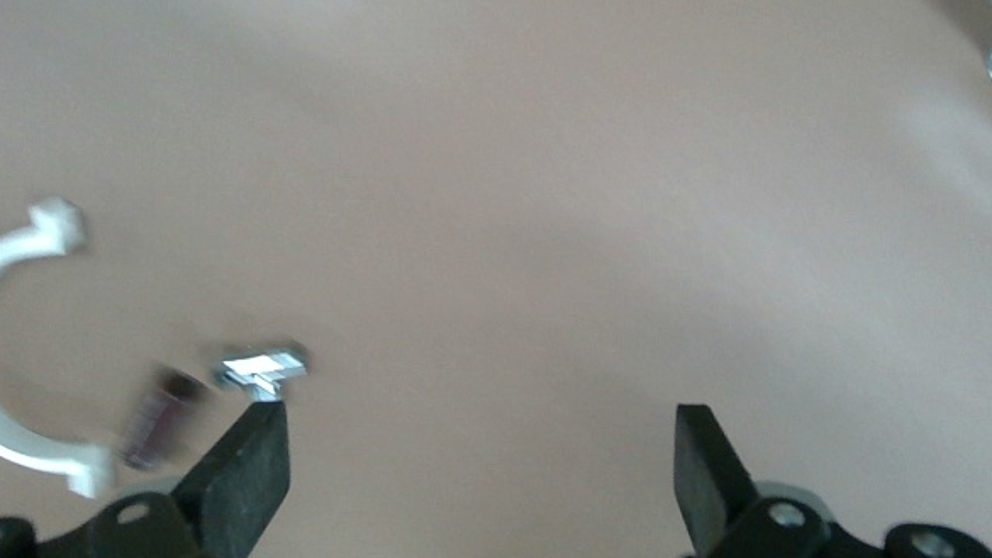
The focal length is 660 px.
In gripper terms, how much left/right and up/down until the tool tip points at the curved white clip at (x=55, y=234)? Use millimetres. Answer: left: 292; up: 12
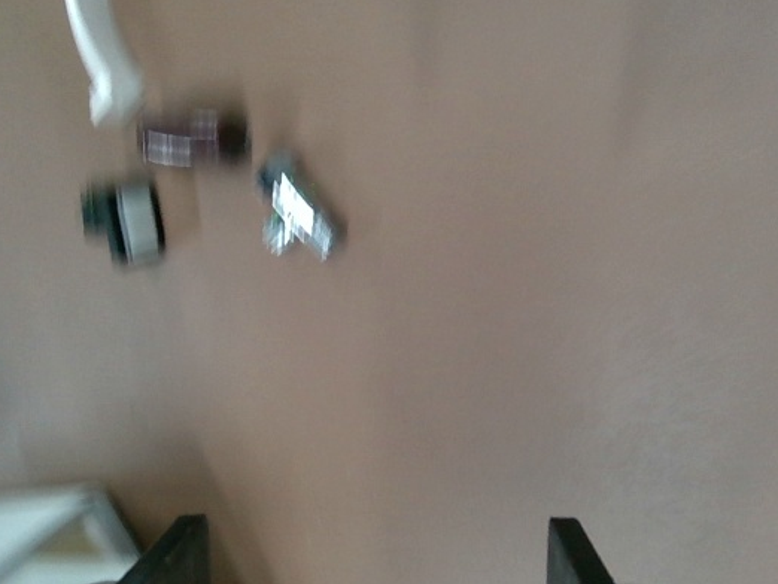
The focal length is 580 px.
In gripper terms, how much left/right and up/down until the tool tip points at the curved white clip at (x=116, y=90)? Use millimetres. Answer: left: 167; up: 190
